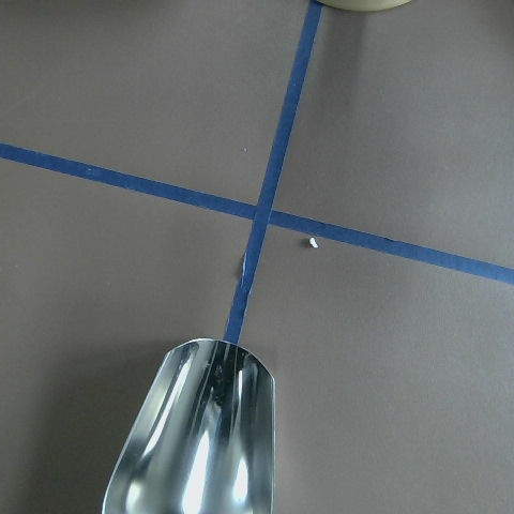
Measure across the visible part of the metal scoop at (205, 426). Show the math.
True size ≈ 8.8 cm
Endpoints: (133, 426), (273, 426)
Apparent size = 273 - 133 = 140 px
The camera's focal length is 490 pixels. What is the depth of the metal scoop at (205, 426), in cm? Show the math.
Depth = focal length × true size / apparent size = 490 × 8.8 / 140 = 30.8 cm
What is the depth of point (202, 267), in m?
0.33
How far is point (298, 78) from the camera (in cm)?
34.6
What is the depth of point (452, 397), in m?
0.33
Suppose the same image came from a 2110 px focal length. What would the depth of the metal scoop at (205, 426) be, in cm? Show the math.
Depth = focal length × true size / apparent size = 2110 × 8.8 / 140 = 132.6 cm
